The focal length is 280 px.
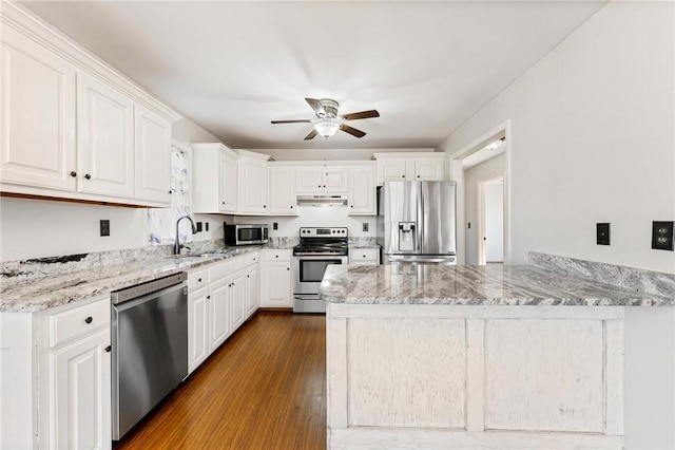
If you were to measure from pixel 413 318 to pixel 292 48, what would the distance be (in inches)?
74.9

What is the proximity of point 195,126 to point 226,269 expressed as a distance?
6.11 feet

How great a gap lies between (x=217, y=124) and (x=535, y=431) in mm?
3963

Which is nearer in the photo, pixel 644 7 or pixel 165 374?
pixel 644 7

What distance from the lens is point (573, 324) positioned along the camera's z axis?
1.41m

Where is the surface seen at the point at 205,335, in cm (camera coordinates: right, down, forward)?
(-118, 98, 250)

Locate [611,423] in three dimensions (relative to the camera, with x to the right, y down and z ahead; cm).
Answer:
(137, 99, 140)

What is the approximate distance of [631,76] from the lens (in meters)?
1.41

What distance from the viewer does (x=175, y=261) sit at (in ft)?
7.91

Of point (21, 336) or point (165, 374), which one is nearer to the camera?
point (21, 336)

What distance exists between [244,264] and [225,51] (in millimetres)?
2280

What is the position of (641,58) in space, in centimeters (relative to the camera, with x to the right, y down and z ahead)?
(147, -80, 136)

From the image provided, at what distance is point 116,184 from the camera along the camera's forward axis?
1904mm

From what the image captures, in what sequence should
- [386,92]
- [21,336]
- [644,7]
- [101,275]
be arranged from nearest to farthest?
[21,336] → [644,7] → [101,275] → [386,92]

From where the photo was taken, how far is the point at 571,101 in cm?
179

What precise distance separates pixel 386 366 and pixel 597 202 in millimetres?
1523

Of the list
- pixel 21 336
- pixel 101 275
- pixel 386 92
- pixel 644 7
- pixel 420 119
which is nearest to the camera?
pixel 21 336

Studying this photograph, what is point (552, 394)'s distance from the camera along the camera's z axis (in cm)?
143

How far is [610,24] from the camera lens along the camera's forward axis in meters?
1.53

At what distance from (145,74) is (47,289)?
181 cm

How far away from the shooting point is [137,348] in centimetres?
169

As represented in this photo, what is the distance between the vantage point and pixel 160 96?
106 inches

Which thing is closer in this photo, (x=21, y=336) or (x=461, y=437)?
(x=21, y=336)
